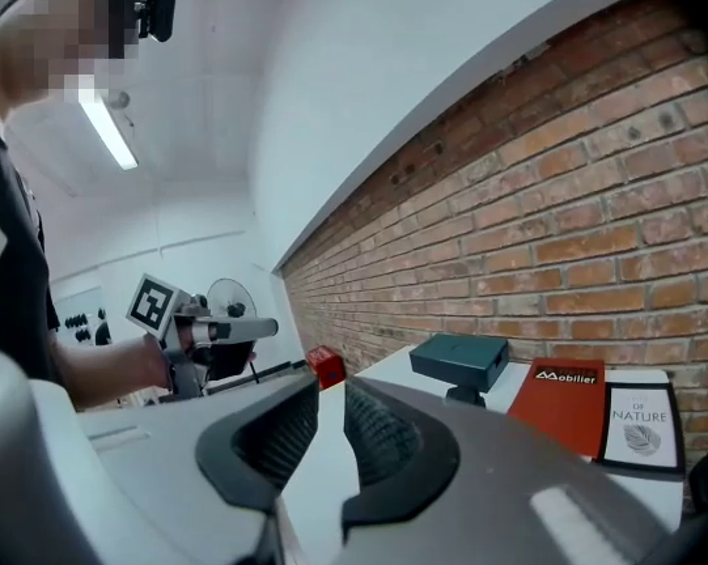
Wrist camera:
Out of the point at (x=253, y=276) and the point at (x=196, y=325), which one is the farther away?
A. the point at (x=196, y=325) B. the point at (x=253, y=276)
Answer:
B
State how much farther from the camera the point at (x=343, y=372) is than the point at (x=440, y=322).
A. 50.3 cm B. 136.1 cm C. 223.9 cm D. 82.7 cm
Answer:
D
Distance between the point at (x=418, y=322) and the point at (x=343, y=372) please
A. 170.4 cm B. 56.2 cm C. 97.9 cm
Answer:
C
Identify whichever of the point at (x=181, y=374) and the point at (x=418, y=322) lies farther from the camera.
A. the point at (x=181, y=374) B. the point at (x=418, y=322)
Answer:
B
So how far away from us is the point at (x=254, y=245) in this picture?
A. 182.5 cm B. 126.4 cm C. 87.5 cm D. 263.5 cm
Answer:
D
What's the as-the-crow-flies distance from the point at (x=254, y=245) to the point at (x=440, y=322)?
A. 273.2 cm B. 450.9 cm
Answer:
A
